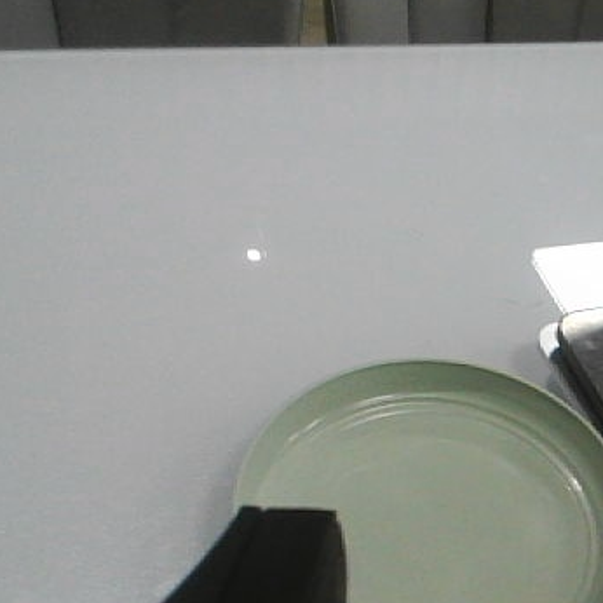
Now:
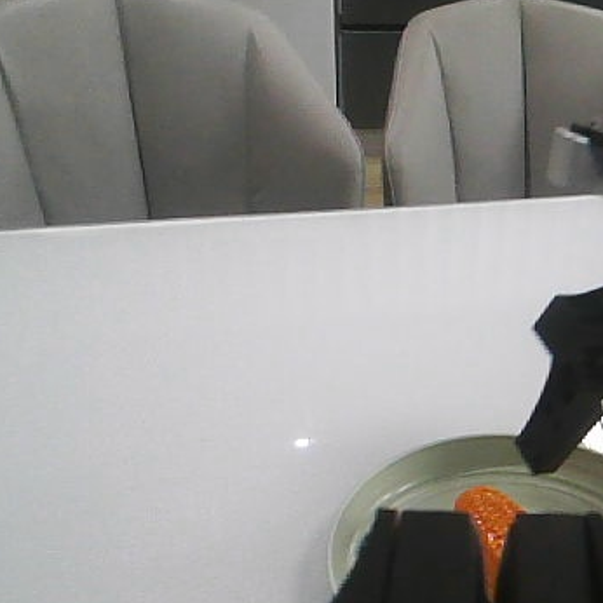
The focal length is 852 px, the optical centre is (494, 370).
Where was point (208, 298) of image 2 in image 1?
[115, 162]
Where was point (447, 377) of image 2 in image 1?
[379, 275]
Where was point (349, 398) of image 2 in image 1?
[269, 297]
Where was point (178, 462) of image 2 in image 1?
[75, 372]
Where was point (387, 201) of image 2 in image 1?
[330, 32]
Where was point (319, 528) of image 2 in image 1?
[228, 458]
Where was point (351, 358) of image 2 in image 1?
[274, 246]
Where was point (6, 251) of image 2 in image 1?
out of view
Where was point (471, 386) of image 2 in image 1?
[405, 287]
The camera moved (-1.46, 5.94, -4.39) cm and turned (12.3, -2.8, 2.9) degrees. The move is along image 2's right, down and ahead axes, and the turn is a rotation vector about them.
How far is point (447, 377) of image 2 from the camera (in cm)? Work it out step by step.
Match in image 1: (379, 275)
Lens distortion: small
With the camera's turn undone = (379, 275) rotated by (-12.3, 2.8, -2.9) degrees = (421, 463)
Parallax in y = 463 − 377 = 86 px
Pixels from centre = 463 − 370 = 93 px
Depth = (focal length × move down − pixels from centre × move ahead) ÷ parallax = (852 × 5.94 − 93 × (-4.39)) ÷ 86 = (5060.88 − (-408.27)) ÷ 86 = 5469.15 ÷ 86 = 63.6 cm
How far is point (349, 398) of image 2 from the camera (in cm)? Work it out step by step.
Match in image 1: (269, 297)
Lens distortion: small
With the camera's turn undone = (269, 297) rotated by (-12.3, 2.8, -2.9) degrees = (313, 491)
Parallax in y = 491 − 398 = 93 px
Pixels from centre = 491 − 370 = 121 px
Depth = (focal length × move down − pixels from centre × move ahead) ÷ parallax = (852 × 5.94 − 121 × (-4.39)) ÷ 93 = (5060.88 − (-531.19)) ÷ 93 = 5592.07 ÷ 93 = 60.1 cm
